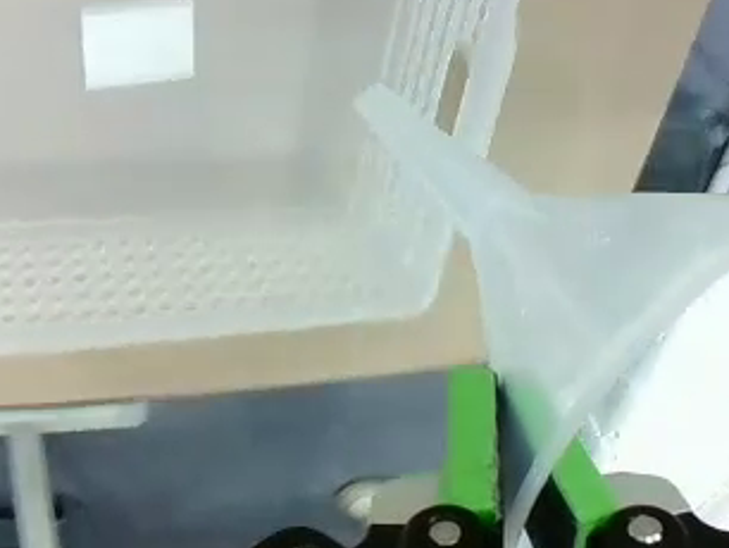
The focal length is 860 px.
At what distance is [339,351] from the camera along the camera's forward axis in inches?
20.91

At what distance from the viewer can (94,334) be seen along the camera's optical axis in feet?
1.207

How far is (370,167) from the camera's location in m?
0.459

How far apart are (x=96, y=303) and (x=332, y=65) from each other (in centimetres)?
16.0

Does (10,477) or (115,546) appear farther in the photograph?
(115,546)

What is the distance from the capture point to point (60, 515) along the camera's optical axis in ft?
5.532

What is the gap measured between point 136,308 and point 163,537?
1617 millimetres

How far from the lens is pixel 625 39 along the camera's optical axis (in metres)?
0.474

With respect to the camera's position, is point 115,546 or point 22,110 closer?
point 22,110

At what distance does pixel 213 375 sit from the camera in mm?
504

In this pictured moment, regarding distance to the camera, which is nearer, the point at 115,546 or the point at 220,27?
the point at 220,27

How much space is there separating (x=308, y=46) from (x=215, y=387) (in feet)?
0.704

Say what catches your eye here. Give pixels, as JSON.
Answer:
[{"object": "clear funnel", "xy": [668, 299]}]

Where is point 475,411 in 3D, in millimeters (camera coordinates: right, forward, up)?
(17, 131, -21)

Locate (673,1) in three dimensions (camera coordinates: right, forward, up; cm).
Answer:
(18.2, 47.2, 16.2)

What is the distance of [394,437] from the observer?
195.6 cm

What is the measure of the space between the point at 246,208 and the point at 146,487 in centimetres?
143.7

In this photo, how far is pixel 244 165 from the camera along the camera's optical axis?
42.8 cm
